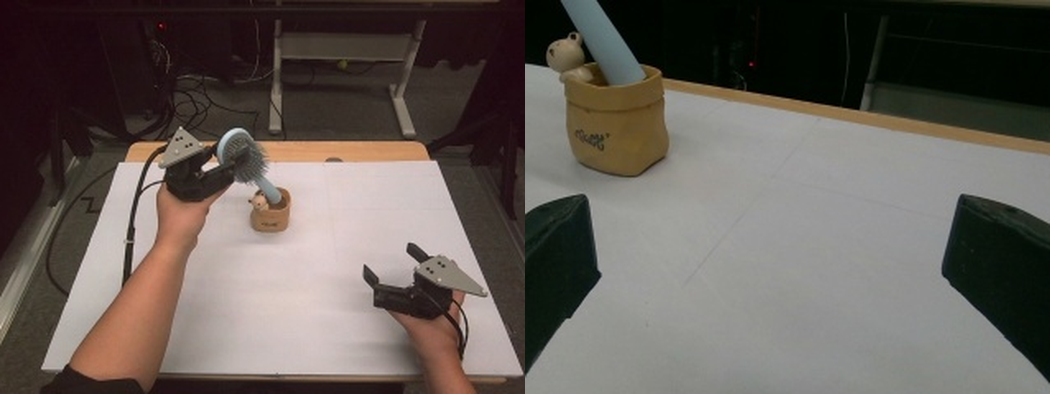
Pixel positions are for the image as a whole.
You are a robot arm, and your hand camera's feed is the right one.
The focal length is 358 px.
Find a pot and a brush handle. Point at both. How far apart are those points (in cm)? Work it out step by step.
Pot: at (615, 123), depth: about 27.1 cm
Brush handle: at (599, 36), depth: about 26.7 cm
Gap in the image plane: about 6.6 cm
Depth gap = 27.1 - 26.7 = 0.4 cm
Distance = sqrt(gap in the image plane^2 + depth gap^2) = sqrt(6.6^2 + 0.4^2) = 6.6 cm
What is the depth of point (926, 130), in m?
0.410
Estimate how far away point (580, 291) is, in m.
0.080
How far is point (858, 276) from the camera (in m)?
0.207
